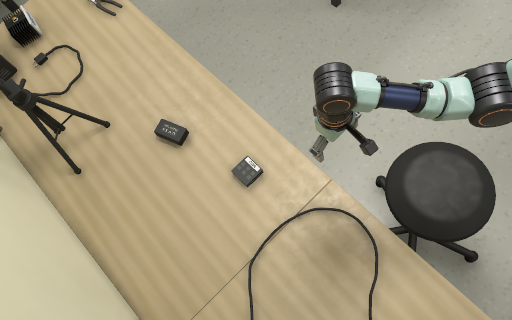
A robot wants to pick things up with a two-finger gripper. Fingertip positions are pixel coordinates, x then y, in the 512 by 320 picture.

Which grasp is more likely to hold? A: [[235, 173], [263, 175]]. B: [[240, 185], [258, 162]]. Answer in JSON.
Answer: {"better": "B", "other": "finger_hits_object"}

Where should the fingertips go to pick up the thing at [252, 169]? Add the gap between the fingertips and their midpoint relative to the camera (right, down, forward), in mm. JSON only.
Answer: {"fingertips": [[237, 182], [258, 162]], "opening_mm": 90, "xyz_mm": [-25, 38, 1382]}

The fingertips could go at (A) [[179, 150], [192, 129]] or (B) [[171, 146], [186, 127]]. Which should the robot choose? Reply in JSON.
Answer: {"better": "B", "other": "off_balance"}

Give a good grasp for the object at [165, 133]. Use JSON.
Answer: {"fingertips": [[167, 143], [178, 124]]}

